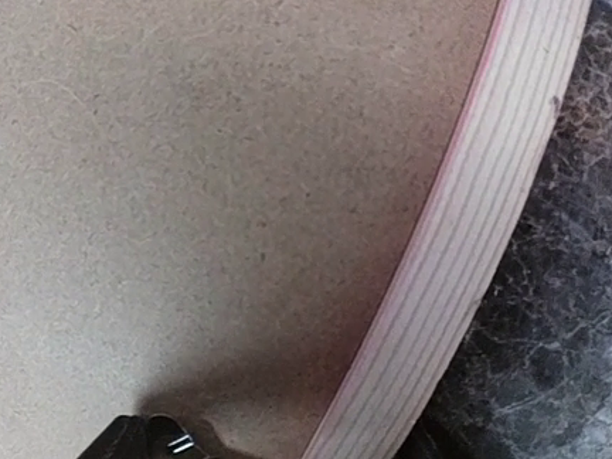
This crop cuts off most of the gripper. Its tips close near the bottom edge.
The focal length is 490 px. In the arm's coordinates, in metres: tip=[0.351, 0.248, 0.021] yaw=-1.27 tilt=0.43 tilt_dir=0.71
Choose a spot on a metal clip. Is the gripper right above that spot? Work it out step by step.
Metal clip: pixel (169, 437)
Where the gripper would land: (275, 433)
Offset right in the picture ≈ -0.025 m
Offset up in the picture ≈ -0.004 m
Picture right, in the arm's axes = (cos(yaw), sin(yaw)) = (cos(-1.27), sin(-1.27)) = (0.296, -0.955)
Picture up, in the arm's axes = (-sin(yaw), cos(yaw)) = (0.955, 0.296)
Move = offset right · picture right + offset up · picture up = -0.025 · (0.296, -0.955) + (-0.004) · (0.955, 0.296) = (-0.011, 0.023) m
Target = tip + move = (0.351, 0.248) + (-0.011, 0.023) = (0.340, 0.271) m
Distance to move = √((-0.011)² + 0.023²) = 0.025 m
Lined up (within 0.02 m)? 0.025 ≥ 0.02, so no
